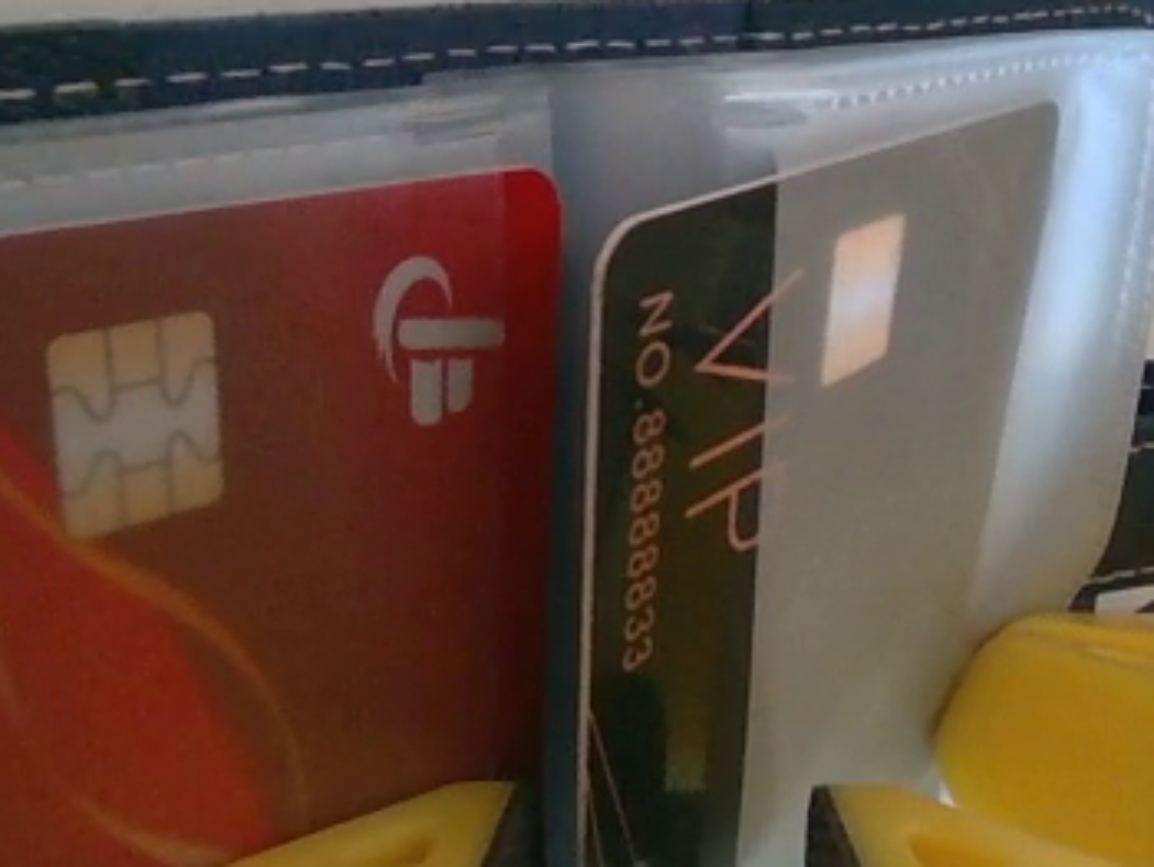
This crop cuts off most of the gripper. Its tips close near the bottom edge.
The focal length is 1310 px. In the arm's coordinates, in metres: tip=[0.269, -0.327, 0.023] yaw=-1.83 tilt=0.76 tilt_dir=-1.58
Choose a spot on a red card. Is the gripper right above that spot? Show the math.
Red card: pixel (34, 558)
Where the gripper would land: (672, 841)
Gap right in the picture ≈ -0.039 m
Gap up in the picture ≈ 0.032 m
Picture right, in the arm's axes = (cos(yaw), sin(yaw)) = (cos(-1.83), sin(-1.83)) = (-0.256, -0.967)
Picture up, in the arm's axes = (-sin(yaw), cos(yaw)) = (0.967, -0.256)
Move = gap right × picture right + gap up × picture up = -0.039 × (-0.256, -0.967) + 0.032 × (0.967, -0.256) = (0.041, 0.030) m
New position = tip + move = (0.269, -0.327) + (0.041, 0.030) = (0.310, -0.297) m
Length of the move = √(0.041² + 0.030²) = 0.051 m
Lined up (within 0.02 m)? 0.051 ≥ 0.02, so no
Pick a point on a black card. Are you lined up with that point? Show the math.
Black card: pixel (743, 525)
Where the gripper would land: (672, 841)
Gap right in the picture ≈ 0.003 m
Gap up in the picture ≈ 0.025 m
Picture right, in the arm's axes = (cos(yaw), sin(yaw)) = (cos(-1.83), sin(-1.83)) = (-0.256, -0.967)
Picture up, in the arm's axes = (-sin(yaw), cos(yaw)) = (0.967, -0.256)
Move = gap right × picture right + gap up × picture up = 0.003 × (-0.256, -0.967) + 0.025 × (0.967, -0.256) = (0.023, -0.009) m
New position = tip + move = (0.269, -0.327) + (0.023, -0.009) = (0.292, -0.336) m
Length of the move = √(0.023² + (-0.009)²) = 0.025 m
Lined up (within 0.02 m)? 0.025 ≥ 0.02, so no
